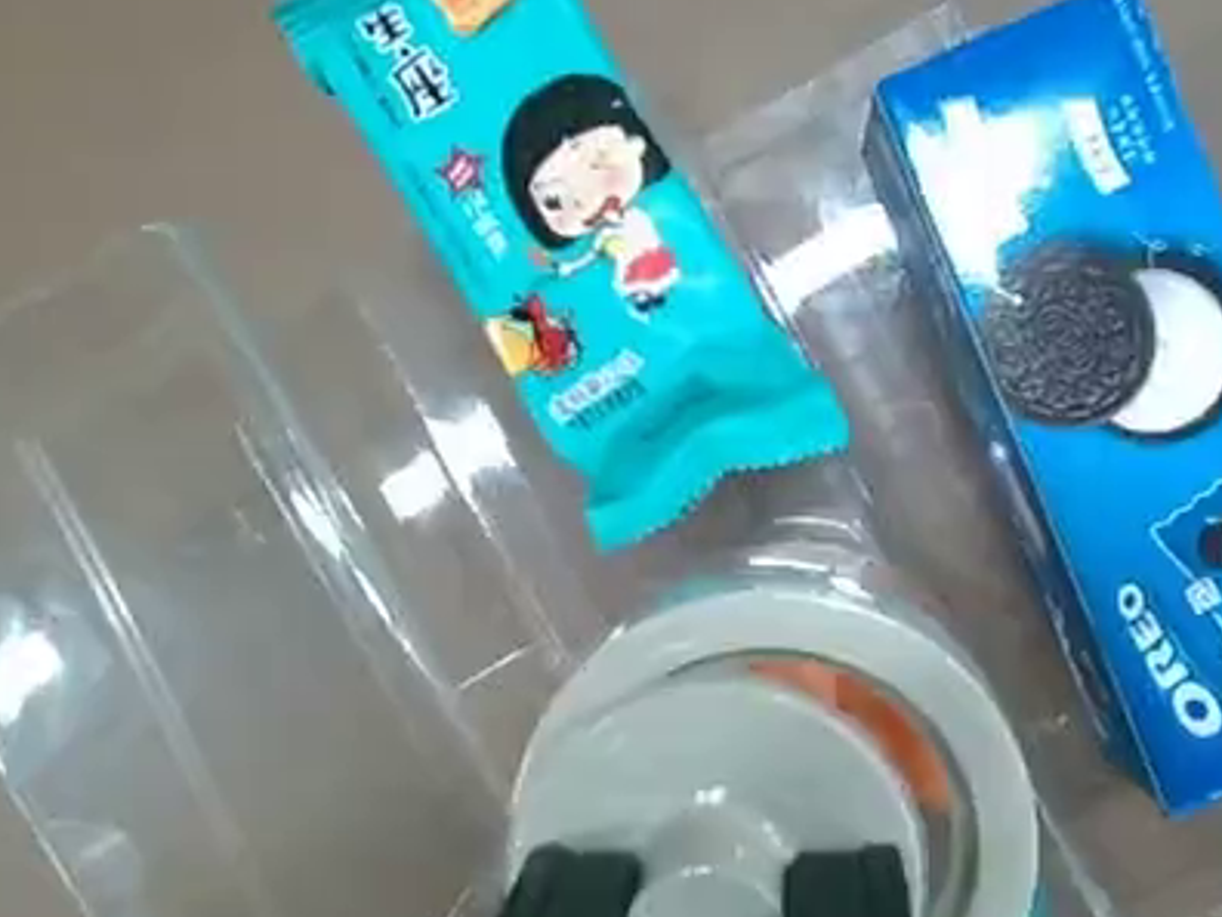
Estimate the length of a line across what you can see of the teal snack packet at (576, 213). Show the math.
Real span ≈ 4.5 cm
Edge pixels: (457, 287), (668, 157)
Apparent span = √((668 − 457)² + (287 − 157)²) = 248 px
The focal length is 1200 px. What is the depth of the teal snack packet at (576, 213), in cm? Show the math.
Distance from the camera = focal length × real span / apparent span = 1200 × 4.5 / 248 = 21.8 cm
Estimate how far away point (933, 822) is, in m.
0.172
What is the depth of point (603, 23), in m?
0.336
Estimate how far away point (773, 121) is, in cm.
33.7
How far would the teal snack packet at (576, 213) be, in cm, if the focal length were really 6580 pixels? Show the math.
Distance from the camera = focal length × real span / apparent span = 6580 × 4.5 / 248 = 119.4 cm
